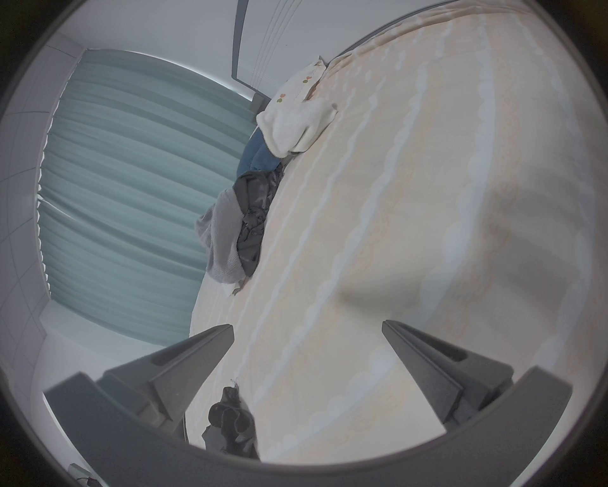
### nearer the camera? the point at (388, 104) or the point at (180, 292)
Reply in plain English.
In this photo, of the point at (388, 104) and the point at (180, 292), the one closer to the camera is the point at (388, 104).

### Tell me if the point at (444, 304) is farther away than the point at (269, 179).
No

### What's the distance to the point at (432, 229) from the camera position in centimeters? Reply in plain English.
Looking through the camera, the point at (432, 229) is about 8.9 cm away.

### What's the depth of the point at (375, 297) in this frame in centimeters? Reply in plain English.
Measured from the camera, the point at (375, 297) is 10.7 cm away.

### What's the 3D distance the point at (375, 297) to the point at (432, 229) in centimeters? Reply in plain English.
The vector from the point at (375, 297) to the point at (432, 229) has a length of 5.9 cm.

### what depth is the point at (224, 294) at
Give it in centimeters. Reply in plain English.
Seen from the camera, the point at (224, 294) lies at a depth of 45.7 cm.

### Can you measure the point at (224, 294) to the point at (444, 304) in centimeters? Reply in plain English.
The point at (224, 294) and the point at (444, 304) are 51.5 cm apart.

